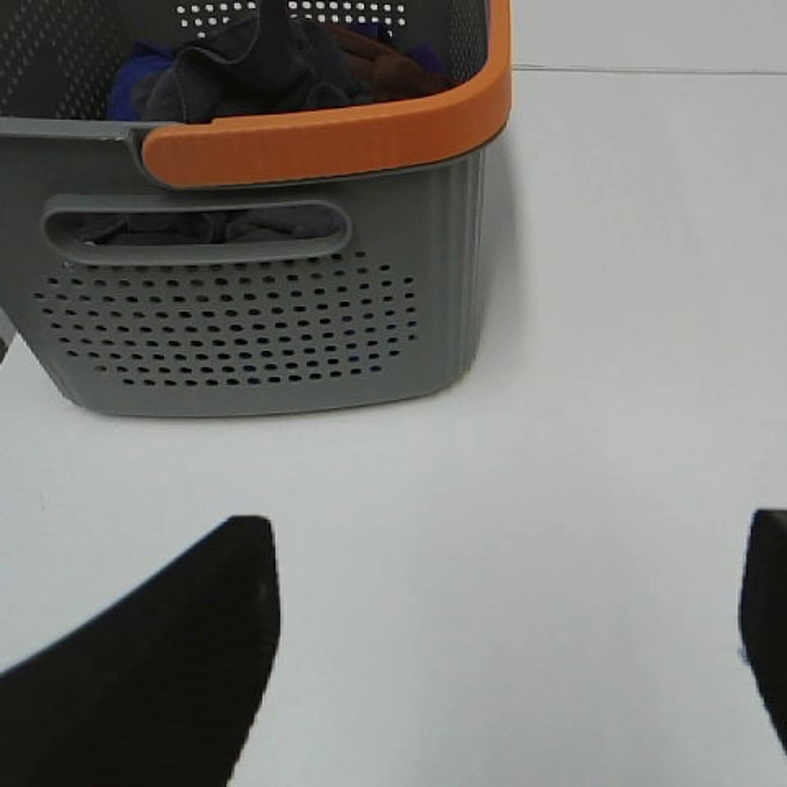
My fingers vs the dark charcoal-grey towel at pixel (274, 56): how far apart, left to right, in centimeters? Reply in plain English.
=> In the left-right direction, the dark charcoal-grey towel at pixel (274, 56) is displaced from the claw by 12.7 cm to the left.
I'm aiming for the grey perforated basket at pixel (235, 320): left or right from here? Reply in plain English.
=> The lateral correction needed for the grey perforated basket at pixel (235, 320) is to the left.
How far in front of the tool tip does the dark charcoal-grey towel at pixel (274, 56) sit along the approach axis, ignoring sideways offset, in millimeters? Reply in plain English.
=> The forward offset of the dark charcoal-grey towel at pixel (274, 56) from the gripper's fingertips along the gripper's pointing direction is 394 mm.
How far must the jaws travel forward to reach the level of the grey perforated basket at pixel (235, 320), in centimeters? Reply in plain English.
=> The axial distance from the jaws to the grey perforated basket at pixel (235, 320) is 26.1 cm.
